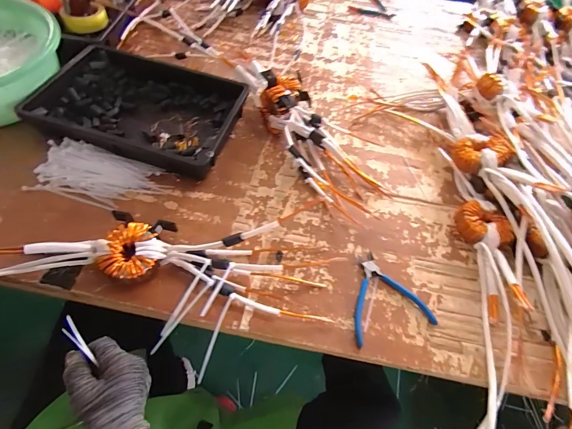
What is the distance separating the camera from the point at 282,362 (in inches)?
43.88

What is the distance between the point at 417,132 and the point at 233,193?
0.45 m

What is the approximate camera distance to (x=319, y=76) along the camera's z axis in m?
0.82

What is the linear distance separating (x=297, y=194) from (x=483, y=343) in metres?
0.39

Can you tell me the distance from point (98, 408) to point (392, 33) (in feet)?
3.61

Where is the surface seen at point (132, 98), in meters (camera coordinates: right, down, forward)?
(-0.332, -0.251, 0.691)

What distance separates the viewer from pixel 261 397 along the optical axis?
1060 millimetres

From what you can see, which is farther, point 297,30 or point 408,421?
point 408,421

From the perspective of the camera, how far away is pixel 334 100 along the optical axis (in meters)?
0.77

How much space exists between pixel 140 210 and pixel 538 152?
2.486 feet

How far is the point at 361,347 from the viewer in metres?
0.46

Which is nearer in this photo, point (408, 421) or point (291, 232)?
point (291, 232)

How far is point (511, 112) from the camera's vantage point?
63.9cm

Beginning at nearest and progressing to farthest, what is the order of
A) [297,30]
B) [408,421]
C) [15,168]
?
1. [15,168]
2. [297,30]
3. [408,421]

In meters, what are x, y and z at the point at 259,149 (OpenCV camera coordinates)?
(-0.055, -0.134, 0.662)

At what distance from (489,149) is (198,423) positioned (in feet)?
2.27

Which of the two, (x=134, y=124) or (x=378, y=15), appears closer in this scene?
(x=134, y=124)

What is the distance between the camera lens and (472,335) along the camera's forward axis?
0.49m

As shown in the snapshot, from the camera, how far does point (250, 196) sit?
1.957ft

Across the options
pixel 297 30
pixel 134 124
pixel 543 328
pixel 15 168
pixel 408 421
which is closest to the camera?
pixel 543 328

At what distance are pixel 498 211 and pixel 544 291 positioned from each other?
0.15 m

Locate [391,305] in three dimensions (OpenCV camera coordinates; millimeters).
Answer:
(167, 144, 505)

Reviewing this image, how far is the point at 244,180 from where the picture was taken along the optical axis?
61.5 cm
